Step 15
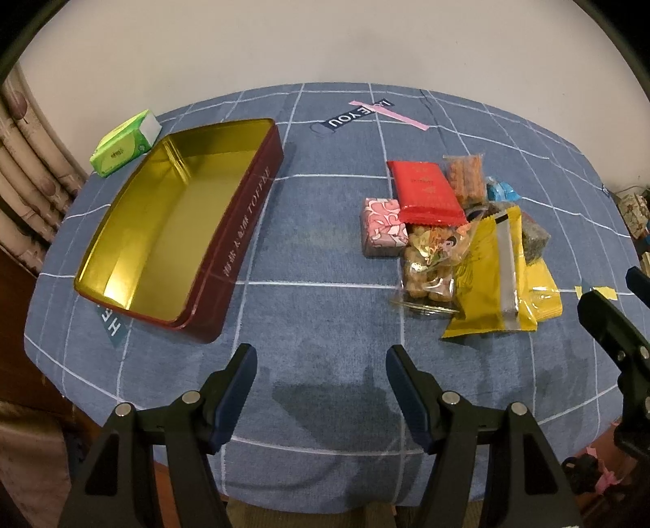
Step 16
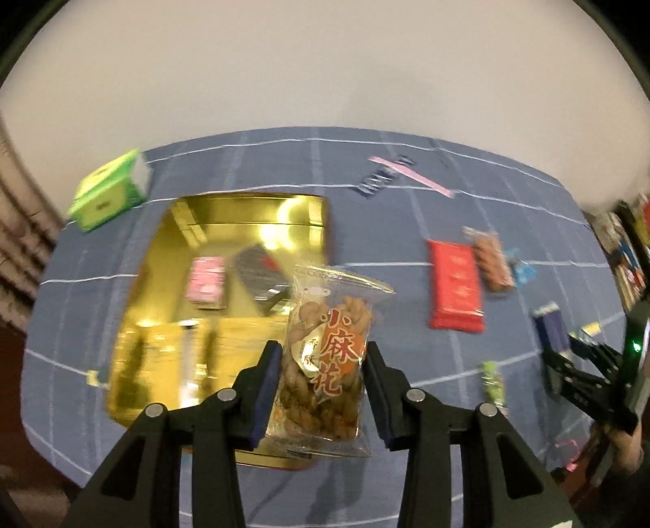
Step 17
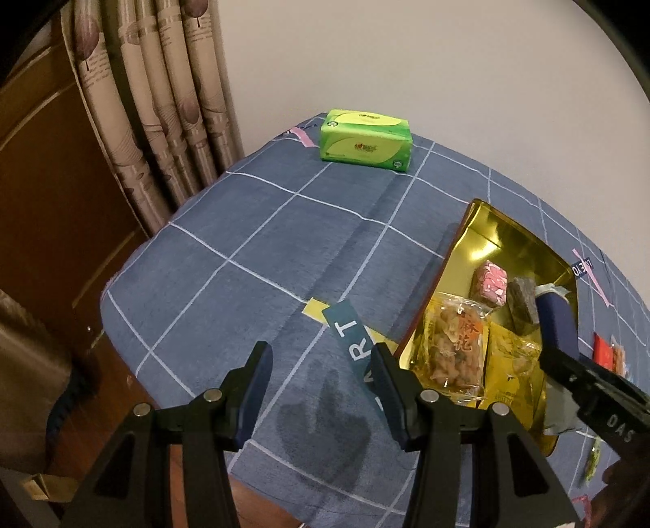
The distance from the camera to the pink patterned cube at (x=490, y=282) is 208mm.
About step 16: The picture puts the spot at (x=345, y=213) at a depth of 292mm.
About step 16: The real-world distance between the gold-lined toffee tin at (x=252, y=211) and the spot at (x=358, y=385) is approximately 217mm.
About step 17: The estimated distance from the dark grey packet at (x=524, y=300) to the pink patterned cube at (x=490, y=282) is 48mm.
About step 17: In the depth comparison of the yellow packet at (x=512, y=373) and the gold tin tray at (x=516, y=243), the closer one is the yellow packet.
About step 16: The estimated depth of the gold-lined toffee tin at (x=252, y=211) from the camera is 257mm.
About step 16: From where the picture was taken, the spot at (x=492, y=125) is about 358mm away.
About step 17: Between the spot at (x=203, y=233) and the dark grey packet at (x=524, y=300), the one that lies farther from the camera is the spot at (x=203, y=233).
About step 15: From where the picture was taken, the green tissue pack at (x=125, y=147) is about 297mm away.
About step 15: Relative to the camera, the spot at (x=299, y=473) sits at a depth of 133mm.
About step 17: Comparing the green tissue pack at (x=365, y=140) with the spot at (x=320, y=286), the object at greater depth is the green tissue pack at (x=365, y=140).
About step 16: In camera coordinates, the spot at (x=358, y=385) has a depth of 101mm.
